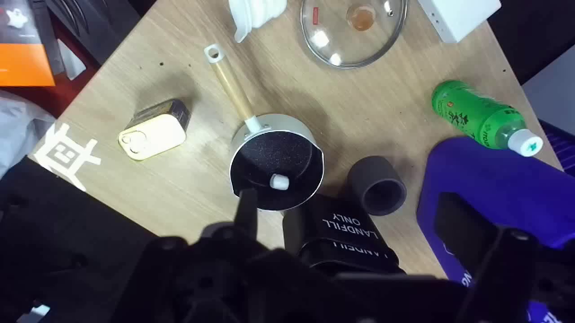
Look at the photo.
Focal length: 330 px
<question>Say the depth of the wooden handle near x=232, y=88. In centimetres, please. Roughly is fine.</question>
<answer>49 cm</answer>
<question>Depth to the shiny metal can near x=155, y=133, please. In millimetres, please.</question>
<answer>502 mm</answer>
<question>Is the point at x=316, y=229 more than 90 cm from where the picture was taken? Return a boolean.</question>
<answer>false</answer>
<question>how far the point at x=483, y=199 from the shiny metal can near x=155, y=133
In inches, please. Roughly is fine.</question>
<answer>20 in</answer>
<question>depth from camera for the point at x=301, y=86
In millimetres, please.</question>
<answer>588 mm</answer>
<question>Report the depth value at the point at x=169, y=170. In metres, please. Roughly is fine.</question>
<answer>0.63 m</answer>
